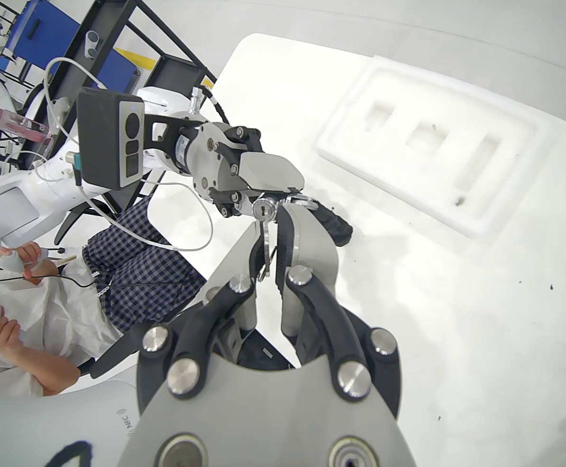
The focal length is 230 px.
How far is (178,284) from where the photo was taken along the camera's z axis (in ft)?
2.281

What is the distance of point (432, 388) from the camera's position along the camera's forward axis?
356 millimetres

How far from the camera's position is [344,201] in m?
0.439

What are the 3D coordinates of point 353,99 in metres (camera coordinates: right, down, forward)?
(0.132, -0.254, 0.415)

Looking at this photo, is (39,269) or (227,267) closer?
(227,267)

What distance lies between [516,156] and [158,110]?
509 millimetres

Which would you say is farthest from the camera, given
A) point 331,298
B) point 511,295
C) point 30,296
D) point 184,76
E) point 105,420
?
point 184,76

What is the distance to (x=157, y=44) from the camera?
169.7 cm

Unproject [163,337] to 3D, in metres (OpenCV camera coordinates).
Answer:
(-0.037, 0.032, 0.069)

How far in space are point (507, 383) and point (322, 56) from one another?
68.2cm

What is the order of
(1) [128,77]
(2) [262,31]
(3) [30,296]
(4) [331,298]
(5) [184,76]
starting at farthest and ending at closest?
(1) [128,77] > (2) [262,31] > (5) [184,76] > (3) [30,296] > (4) [331,298]

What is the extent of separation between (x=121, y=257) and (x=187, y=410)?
86.6cm

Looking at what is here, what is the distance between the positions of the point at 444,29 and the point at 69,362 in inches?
76.86

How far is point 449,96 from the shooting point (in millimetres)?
355

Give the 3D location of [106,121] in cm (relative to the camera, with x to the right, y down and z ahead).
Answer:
(-11.7, -7.3, 13.7)

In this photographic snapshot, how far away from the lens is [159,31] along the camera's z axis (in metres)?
1.719

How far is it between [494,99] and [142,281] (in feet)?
2.974

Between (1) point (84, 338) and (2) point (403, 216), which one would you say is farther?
(1) point (84, 338)

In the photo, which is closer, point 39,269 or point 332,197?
point 332,197

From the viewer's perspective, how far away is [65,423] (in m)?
0.247

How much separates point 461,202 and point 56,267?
3.508ft

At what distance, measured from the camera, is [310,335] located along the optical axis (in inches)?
3.08

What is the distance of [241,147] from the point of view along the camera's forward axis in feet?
0.656
